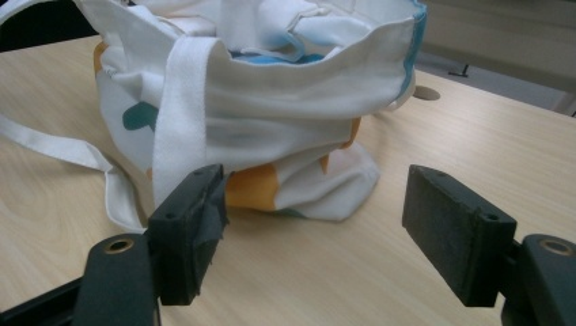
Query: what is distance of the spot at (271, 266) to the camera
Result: The spot at (271, 266) appears at a camera distance of 206 millimetres.
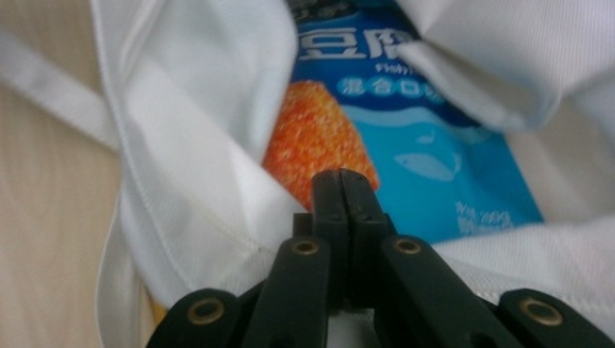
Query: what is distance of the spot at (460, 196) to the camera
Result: The spot at (460, 196) appears at a camera distance of 138 millimetres.
